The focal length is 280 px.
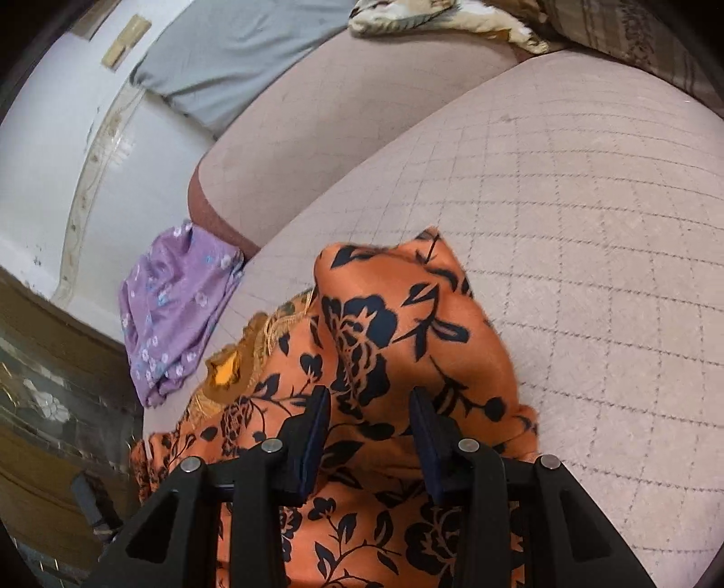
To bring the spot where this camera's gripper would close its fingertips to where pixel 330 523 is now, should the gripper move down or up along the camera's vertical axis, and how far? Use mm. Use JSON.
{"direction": "down", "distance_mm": 103}

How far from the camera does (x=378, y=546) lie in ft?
0.404

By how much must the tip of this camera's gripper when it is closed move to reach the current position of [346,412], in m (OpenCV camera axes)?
(-0.011, 0.010, 0.002)

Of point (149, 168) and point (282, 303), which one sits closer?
point (282, 303)

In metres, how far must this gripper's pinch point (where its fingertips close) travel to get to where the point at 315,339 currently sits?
0.051

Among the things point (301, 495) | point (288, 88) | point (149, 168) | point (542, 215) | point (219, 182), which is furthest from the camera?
point (149, 168)

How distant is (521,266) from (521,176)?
93mm

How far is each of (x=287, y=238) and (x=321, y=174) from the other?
123 mm

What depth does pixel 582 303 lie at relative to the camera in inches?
4.89

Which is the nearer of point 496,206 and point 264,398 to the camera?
point 264,398

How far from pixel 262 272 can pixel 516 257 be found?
1.170 feet

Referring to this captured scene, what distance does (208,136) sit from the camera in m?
0.522

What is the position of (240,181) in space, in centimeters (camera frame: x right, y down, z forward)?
(-21.9, -23.8, 40.8)

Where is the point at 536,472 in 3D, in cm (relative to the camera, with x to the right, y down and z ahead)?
(5.0, 4.6, 6.2)

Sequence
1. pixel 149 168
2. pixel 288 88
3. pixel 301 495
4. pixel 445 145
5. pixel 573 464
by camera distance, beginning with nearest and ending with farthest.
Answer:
pixel 301 495 → pixel 573 464 → pixel 445 145 → pixel 288 88 → pixel 149 168

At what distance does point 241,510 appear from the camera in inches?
1.91

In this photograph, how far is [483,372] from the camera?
0.110 meters

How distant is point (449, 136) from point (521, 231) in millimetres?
189

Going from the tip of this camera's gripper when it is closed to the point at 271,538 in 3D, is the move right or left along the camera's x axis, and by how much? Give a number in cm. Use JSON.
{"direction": "left", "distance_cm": 2.2}

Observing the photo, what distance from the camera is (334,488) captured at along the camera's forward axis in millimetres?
160

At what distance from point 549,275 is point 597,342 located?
5.3 centimetres

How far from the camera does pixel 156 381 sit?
0.417 meters

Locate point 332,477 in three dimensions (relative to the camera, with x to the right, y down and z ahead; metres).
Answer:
(-0.023, 0.107, 0.163)

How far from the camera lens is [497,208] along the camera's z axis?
0.189 metres

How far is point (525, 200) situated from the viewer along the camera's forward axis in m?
0.175

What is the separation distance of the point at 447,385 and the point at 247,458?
0.082 m

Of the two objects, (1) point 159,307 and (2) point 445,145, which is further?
(1) point 159,307
